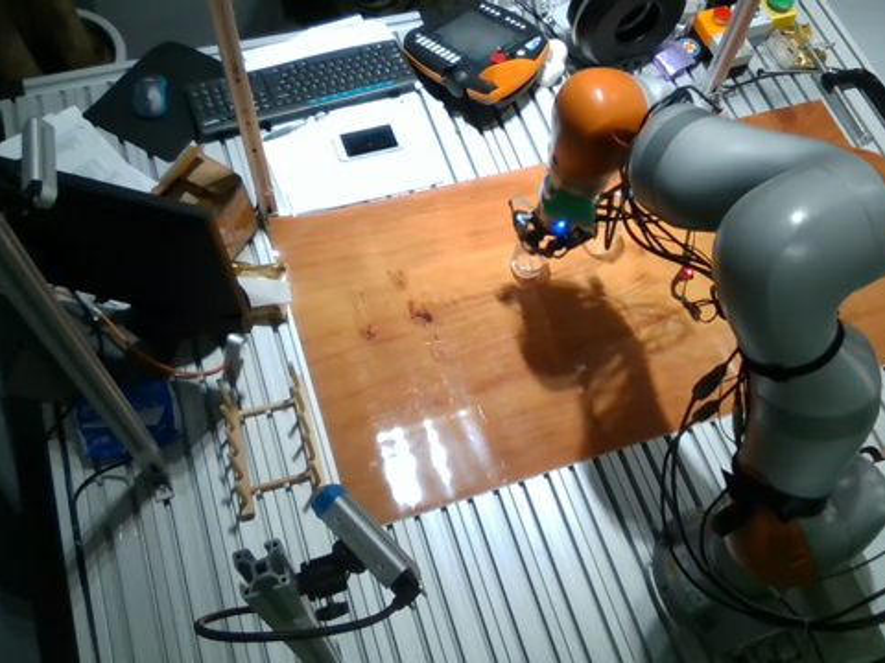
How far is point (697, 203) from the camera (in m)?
0.914
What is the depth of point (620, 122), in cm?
105.3
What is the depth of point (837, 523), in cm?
94.6
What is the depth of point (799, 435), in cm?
88.9
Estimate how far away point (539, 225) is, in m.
1.368
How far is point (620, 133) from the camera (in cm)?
106.3
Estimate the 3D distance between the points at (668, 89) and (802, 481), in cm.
53.2
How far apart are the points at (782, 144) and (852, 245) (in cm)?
16.7
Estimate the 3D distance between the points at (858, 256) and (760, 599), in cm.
44.2
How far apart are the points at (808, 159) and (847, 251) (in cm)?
12.6
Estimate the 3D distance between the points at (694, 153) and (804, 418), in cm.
30.6
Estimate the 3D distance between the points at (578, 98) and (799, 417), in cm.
47.5
